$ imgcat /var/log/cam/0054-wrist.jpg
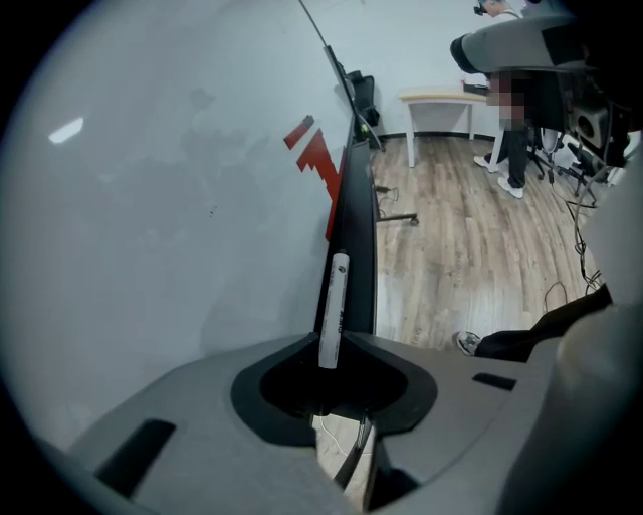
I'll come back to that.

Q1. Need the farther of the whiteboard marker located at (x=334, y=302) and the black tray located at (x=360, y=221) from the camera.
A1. The black tray

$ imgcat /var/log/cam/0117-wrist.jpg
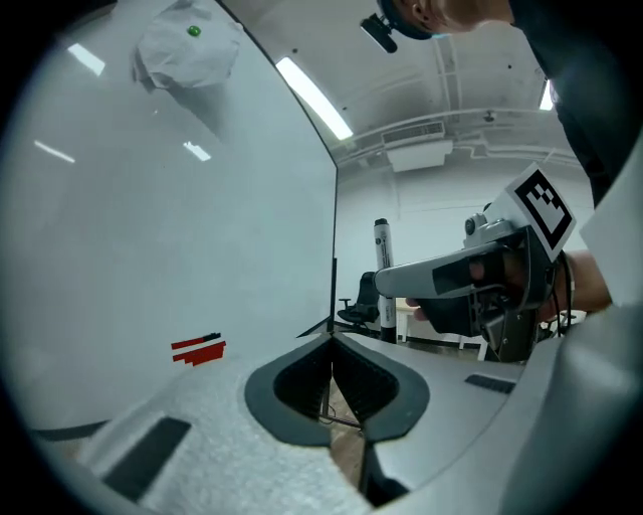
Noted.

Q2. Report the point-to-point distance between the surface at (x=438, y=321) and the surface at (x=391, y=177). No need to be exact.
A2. 3148 millimeters

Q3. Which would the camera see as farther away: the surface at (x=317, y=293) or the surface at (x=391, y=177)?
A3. The surface at (x=391, y=177)

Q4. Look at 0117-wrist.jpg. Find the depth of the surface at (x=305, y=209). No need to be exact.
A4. 552 millimeters

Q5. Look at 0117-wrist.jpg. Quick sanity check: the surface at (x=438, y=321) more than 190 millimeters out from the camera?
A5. No

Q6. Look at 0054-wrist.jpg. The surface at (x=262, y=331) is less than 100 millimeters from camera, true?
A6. Yes

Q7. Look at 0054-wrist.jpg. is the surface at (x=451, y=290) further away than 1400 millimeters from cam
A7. No

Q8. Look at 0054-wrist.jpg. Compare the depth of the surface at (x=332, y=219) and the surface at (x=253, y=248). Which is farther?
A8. The surface at (x=332, y=219)

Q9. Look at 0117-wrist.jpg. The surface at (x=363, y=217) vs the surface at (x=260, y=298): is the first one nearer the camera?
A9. No

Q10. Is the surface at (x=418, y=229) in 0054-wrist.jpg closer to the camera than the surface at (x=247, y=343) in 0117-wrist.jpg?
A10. No

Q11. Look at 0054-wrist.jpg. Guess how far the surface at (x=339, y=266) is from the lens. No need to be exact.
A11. 127 millimeters

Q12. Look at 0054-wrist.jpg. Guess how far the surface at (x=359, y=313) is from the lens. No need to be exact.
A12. 127 millimeters

